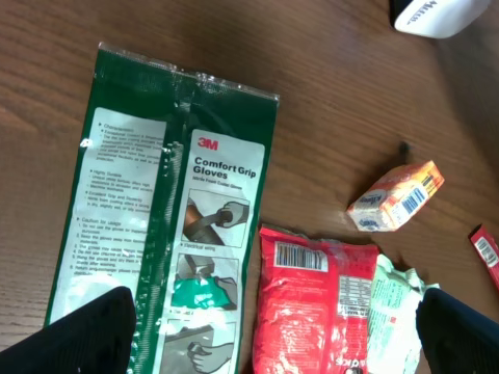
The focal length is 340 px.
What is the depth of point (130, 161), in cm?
24.2
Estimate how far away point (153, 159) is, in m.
0.247
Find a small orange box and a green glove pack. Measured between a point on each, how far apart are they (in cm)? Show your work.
Small orange box: at (401, 191), depth ≈ 28.0 cm
Green glove pack: at (178, 134), depth ≈ 25.4 cm
Gap across the image ≈ 18.4 cm
Depth gap = 28.0 - 25.4 = 2.6 cm
Straight-line distance = sqrt(gap across the image^2 + depth gap^2) = sqrt(18.4^2 + 2.6^2) = 18.6 cm
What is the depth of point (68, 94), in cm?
24.1
